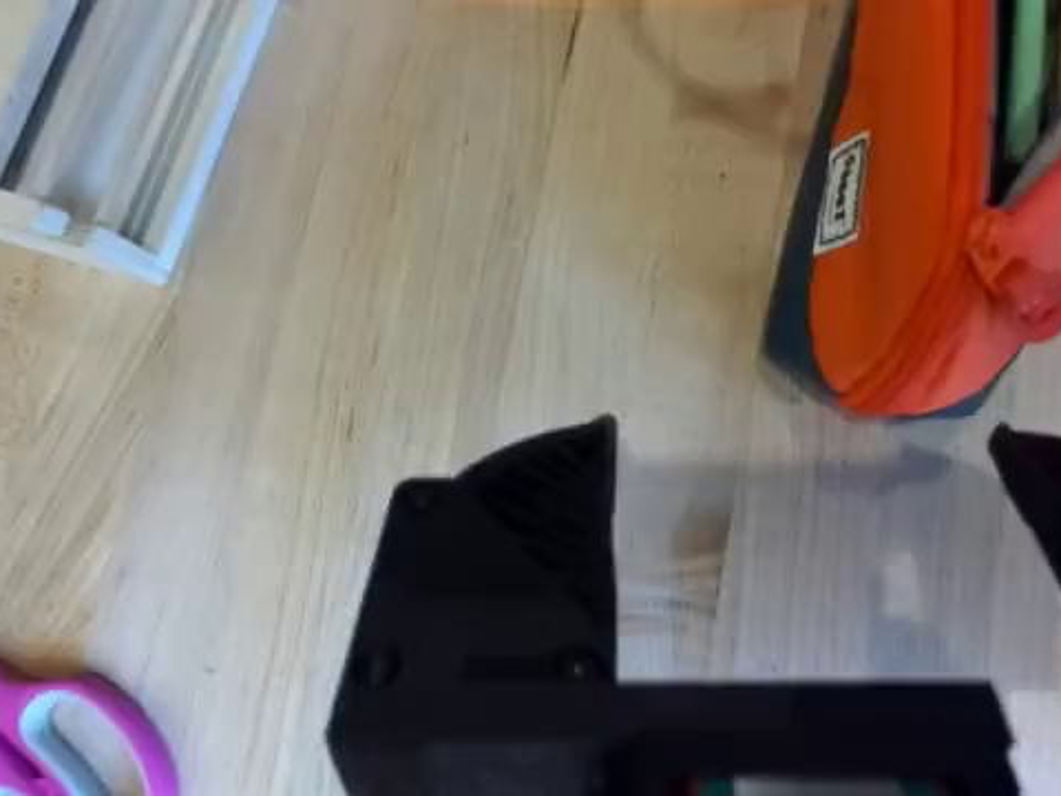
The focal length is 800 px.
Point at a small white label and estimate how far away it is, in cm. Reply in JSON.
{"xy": [841, 208], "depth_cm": 26.1}
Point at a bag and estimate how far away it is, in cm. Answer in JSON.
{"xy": [929, 266], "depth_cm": 22.0}
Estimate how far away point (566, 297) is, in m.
0.308
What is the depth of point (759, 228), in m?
0.306
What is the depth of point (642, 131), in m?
0.317
